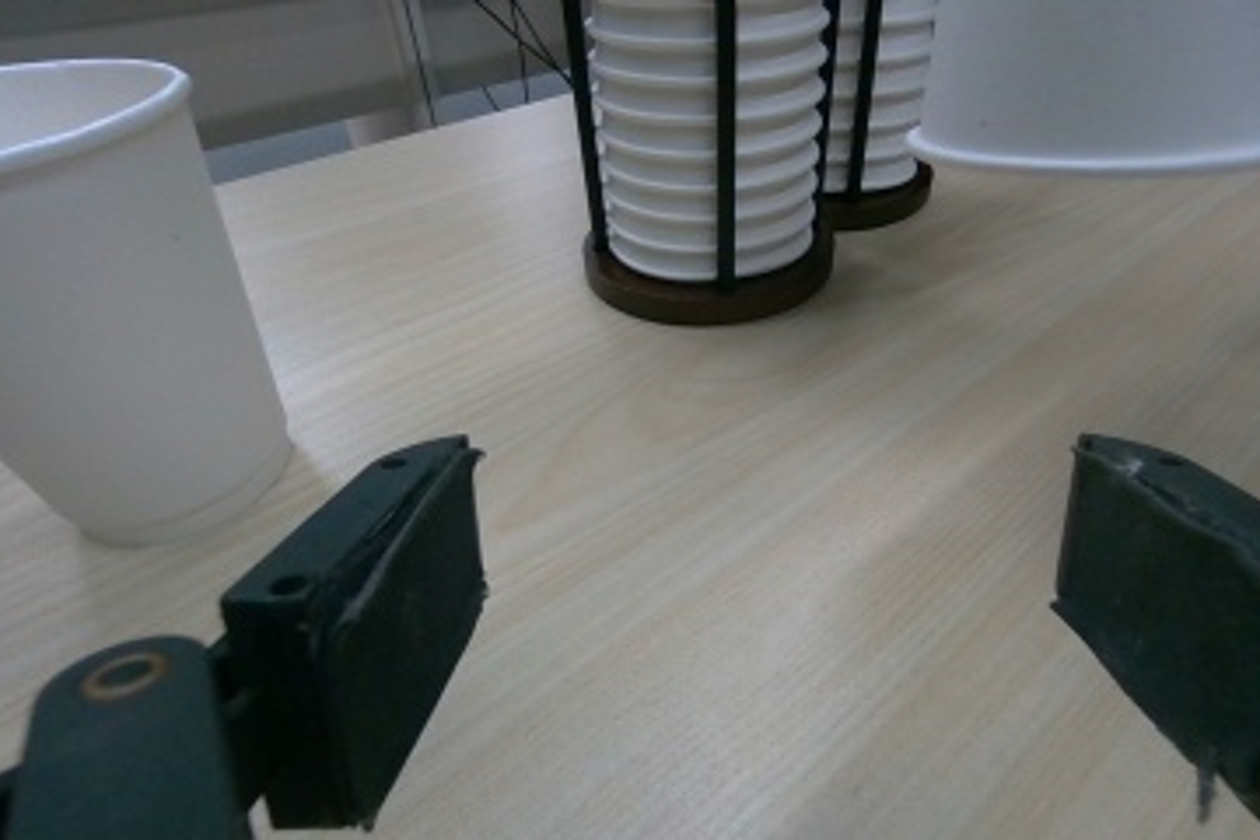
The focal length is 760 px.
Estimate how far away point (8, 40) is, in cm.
121.4
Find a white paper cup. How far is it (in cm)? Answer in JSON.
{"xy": [124, 411], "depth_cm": 18.2}
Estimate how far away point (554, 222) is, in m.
0.373
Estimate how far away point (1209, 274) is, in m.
0.315
